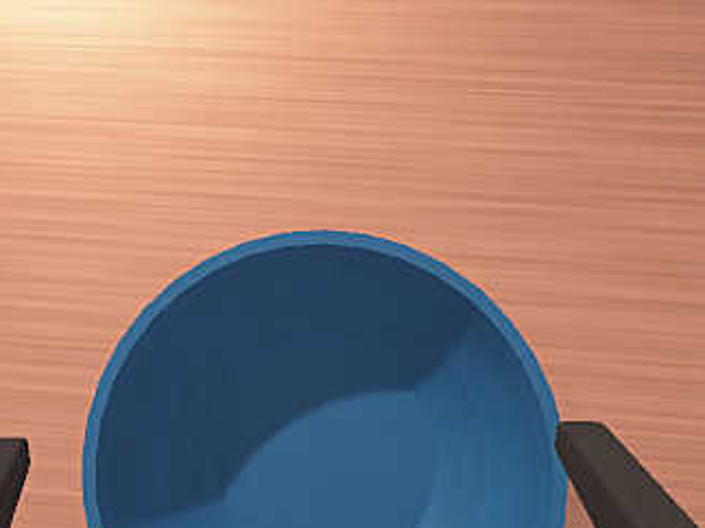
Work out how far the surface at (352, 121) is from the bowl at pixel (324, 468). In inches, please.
3.3 inches

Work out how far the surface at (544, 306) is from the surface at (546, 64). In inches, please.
2.3 inches

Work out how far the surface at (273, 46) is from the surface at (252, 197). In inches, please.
1.5 inches

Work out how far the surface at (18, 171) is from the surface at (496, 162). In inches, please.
4.7 inches

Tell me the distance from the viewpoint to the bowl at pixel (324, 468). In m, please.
0.211 metres

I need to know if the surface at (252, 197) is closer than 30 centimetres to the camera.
yes

